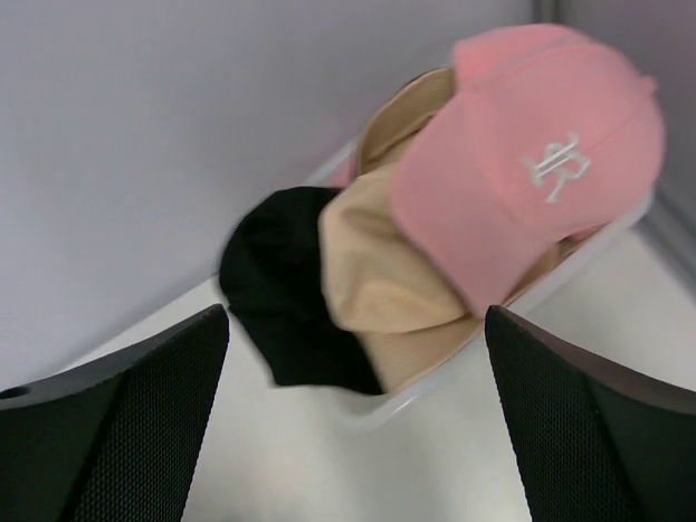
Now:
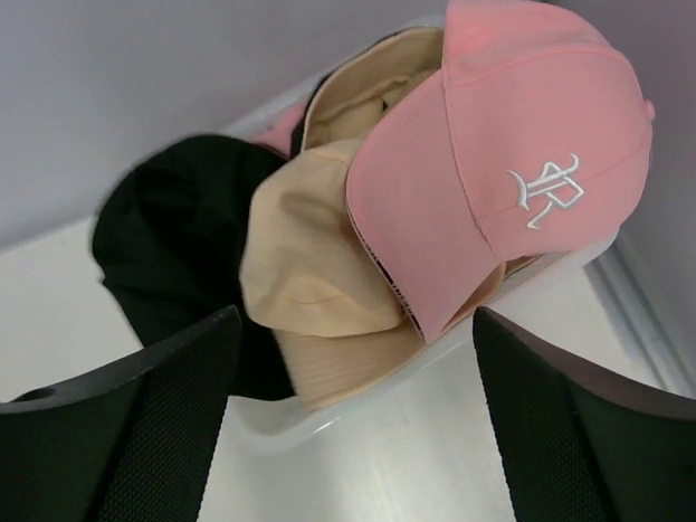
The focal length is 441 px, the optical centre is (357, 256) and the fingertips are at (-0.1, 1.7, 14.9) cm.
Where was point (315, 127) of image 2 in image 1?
[369, 165]
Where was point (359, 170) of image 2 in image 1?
[398, 183]
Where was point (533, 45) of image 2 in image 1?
[525, 57]
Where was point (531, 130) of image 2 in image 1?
[531, 122]
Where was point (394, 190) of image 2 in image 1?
[429, 194]
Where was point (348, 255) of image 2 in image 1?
[407, 258]
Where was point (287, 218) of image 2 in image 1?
[350, 231]
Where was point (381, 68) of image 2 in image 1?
[414, 107]
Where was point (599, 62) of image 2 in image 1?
[580, 56]
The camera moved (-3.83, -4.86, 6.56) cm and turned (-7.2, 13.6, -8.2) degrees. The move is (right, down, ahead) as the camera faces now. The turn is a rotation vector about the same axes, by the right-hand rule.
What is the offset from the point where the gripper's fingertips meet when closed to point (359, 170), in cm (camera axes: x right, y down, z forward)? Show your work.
Match in image 1: (398, 183)
Lens distortion: small
With the camera's turn undone = (398, 183) rotated by (7.2, -13.6, 8.2) degrees = (307, 123)
Disparity in x = 307 - 359 = -52 px
Pixels from centre = 307 - 357 = -50 px
Depth = (focal length * move right - pixels from centre * move ahead) / disparity = (441 * (-3.83) - (-50) * 6.56) / (-52) = (-1689.03 - (-328)) / (-52) = -1361.03 / (-52) = 26.2 cm
Right of the camera = (x - centre x) * depth / focal length = (359 - 357) * 26.2 / 441 = 0.1 cm
Down from the camera = (y - centre y) * depth / focal length = (170 - 256) * 26.2 / 441 = -5.1 cm
Offset = (right, down, depth) - fingertips = (0.1, -5.1, 26.2) - (-0.1, 1.7, 14.9) = (0.2, -6.8, 11.3) cm
Between the fingers? no
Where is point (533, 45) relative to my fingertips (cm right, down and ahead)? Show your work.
Match in image 1: (525, 57)
Lens distortion: small
With the camera's turn undone = (525, 57) rotated by (7.2, -13.6, 8.2) degrees = (450, 22)
Disparity in x = 450 - 533 = -83 px
Pixels from centre = 450 - 357 = 93 px
Depth = (focal length * move right - pixels from centre * move ahead) / disparity = (441 * (-3.83) - 93 * 6.56) / (-83) = (-1689.03 - 610.08) / (-83) = -2299.11 / (-83) = 27.7 cm
Right of the camera = (x - centre x) * depth / focal length = (533 - 357) * 27.7 / 441 = 11.1 cm
Down from the camera = (y - centre y) * depth / focal length = (45 - 256) * 27.7 / 441 = -13.3 cm
Offset = (right, down, depth) - fingertips = (11.1, -13.3, 27.7) - (-0.1, 1.7, 14.9) = (11.2, -15.0, 12.8) cm
Between the fingers? no
